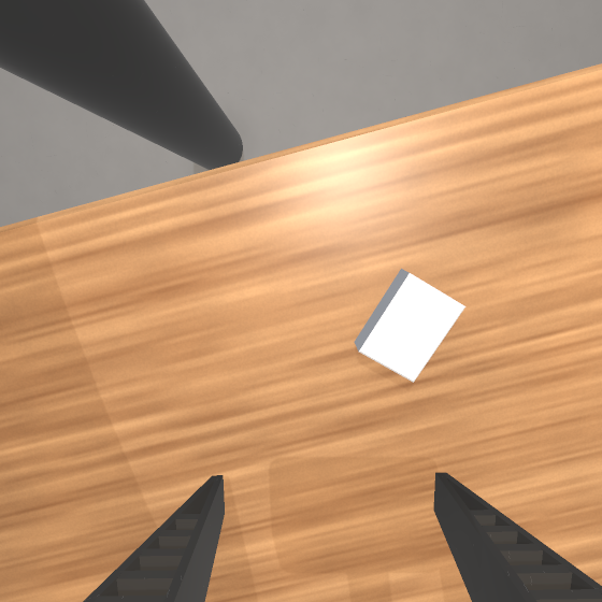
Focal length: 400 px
Input: How far is it from pixel 227,15 over to the block near 407,325 (mm)? A rough figure will do.
Output: roughly 769mm
Input: Find the depth of pixel 227,15. [mm] A rough figure will do.
Output: roughly 688mm
Input: Which is at less depth: pixel 230,80 or the block near 407,325?
Output: the block near 407,325
Input: Distance of pixel 59,145 from the lens (mm)? A rough figure will do.
Output: roughly 730mm
Input: What's the distance from my viewpoint to pixel 502,343 (mm)? A rough figure will do.
Output: roughly 141mm
Input: For the log: distance between pixel 137,142 and pixel 275,518 (mm)? A rough figure will do.
Output: roughly 746mm
